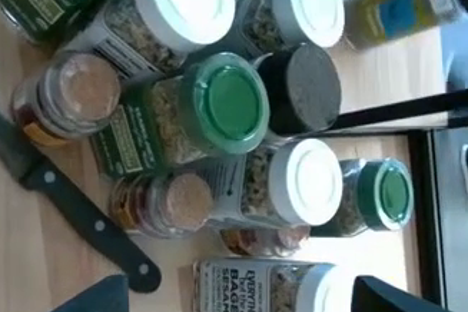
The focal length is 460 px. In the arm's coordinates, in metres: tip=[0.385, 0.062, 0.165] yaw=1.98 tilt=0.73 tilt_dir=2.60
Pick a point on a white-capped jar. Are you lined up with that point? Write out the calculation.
White-capped jar: pixel (163, 17)
Where the gripper would land if lowered straight down: (29, 257)
Offset right in the picture ≈ 0.022 m
Offset up in the picture ≈ 0.099 m
Picture right, in the arm's axes = (cos(yaw), sin(yaw)) = (cos(1.98), sin(1.98)) = (-0.398, 0.917)
Picture up, in the arm's axes = (-sin(yaw), cos(yaw)) = (-0.917, -0.398)
Move = offset right × picture right + offset up × picture up = 0.022 × (-0.398, 0.917) + 0.099 × (-0.917, -0.398) = (-0.100, -0.019) m
New position = tip + move = (0.385, 0.062) + (-0.100, -0.019) = (0.285, 0.043) m
Length of the move = √((-0.100)² + (-0.019)²) = 0.102 m
Lined up (within 0.02 m)? 0.102 ≥ 0.02, so no
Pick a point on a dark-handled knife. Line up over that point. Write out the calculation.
Dark-handled knife: pixel (36, 172)
Where the gripper would land if lowered straight down: (29, 257)
Offset right in the picture ≈ 0.000 m
Offset up in the picture ≈ 0.045 m
Picture right, in the arm's axes = (cos(yaw), sin(yaw)) = (cos(1.98), sin(1.98)) = (-0.398, 0.917)
Picture up, in the arm's axes = (-sin(yaw), cos(yaw)) = (-0.917, -0.398)
Move = offset right × picture right + offset up × picture up = 0.000 × (-0.398, 0.917) + 0.045 × (-0.917, -0.398) = (-0.041, -0.018) m
New position = tip + move = (0.385, 0.062) + (-0.041, -0.018) = (0.344, 0.044) m
Length of the move = √((-0.041)² + (-0.018)²) = 0.045 m
Lined up before the move (within 0.02 m)? 0.045 ≥ 0.02, so no
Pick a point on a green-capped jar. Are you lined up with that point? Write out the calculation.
Green-capped jar: pixel (192, 118)
Where the gripper would land if lowered straight down: (29, 257)
Offset right in the picture ≈ 0.039 m
Offset up in the picture ≈ 0.062 m
Picture right, in the arm's axes = (cos(yaw), sin(yaw)) = (cos(1.98), sin(1.98)) = (-0.398, 0.917)
Picture up, in the arm's axes = (-sin(yaw), cos(yaw)) = (-0.917, -0.398)
Move = offset right × picture right + offset up × picture up = 0.039 × (-0.398, 0.917) + 0.062 × (-0.917, -0.398) = (-0.072, 0.011) m
New position = tip + move = (0.385, 0.062) + (-0.072, 0.011) = (0.313, 0.073) m
Length of the move = √((-0.072)² + 0.011²) = 0.073 m
Lined up (within 0.02 m)? 0.073 ≥ 0.02, so no
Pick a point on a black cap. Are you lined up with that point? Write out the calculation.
Black cap: pixel (296, 70)
Where the gripper would land if lowered straight down: (29, 257)
Offset right in the picture ≈ 0.095 m
Offset up in the picture ≈ 0.092 m
Picture right, in the arm's axes = (cos(yaw), sin(yaw)) = (cos(1.98), sin(1.98)) = (-0.398, 0.917)
Picture up, in the arm's axes = (-sin(yaw), cos(yaw)) = (-0.917, -0.398)
Move = offset right × picture right + offset up × picture up = 0.095 × (-0.398, 0.917) + 0.092 × (-0.917, -0.398) = (-0.122, 0.050) m
New position = tip + move = (0.385, 0.062) + (-0.122, 0.050) = (0.263, 0.112) m
Length of the move = √((-0.122)² + 0.050²) = 0.132 m
Lined up (within 0.02 m)? 0.132 ≥ 0.02, so no
